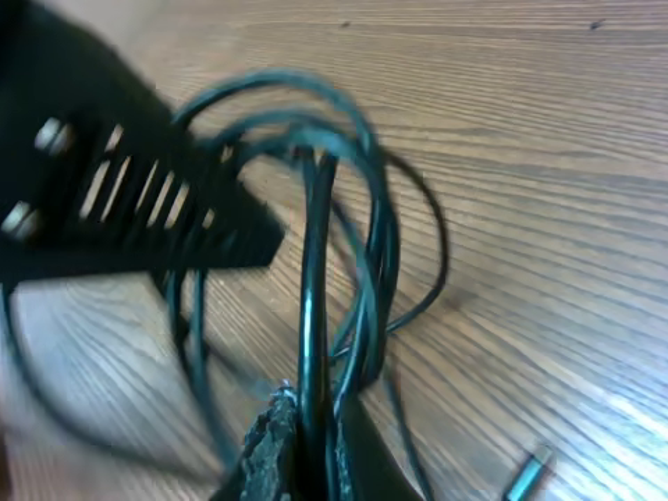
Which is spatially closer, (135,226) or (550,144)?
(135,226)

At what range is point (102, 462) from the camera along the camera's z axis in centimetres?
35.6

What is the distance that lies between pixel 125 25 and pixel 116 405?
2.633 feet

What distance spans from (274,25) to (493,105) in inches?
14.76

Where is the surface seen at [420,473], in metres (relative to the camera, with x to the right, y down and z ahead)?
(0.044, 0.114, 0.230)

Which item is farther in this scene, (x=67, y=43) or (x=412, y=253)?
(x=412, y=253)

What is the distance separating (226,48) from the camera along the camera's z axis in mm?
632

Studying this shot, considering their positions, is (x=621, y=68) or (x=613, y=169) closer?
(x=613, y=169)

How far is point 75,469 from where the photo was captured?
36.9cm

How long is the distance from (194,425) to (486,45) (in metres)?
0.367

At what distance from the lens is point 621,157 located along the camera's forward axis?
0.838 feet

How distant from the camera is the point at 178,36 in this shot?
0.766m

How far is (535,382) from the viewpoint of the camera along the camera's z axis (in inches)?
8.78

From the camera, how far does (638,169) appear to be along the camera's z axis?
0.247 metres

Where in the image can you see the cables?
[312, 251]

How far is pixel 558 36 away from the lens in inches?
12.72

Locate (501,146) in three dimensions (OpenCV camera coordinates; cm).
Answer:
(11.2, -6.9, 30.2)
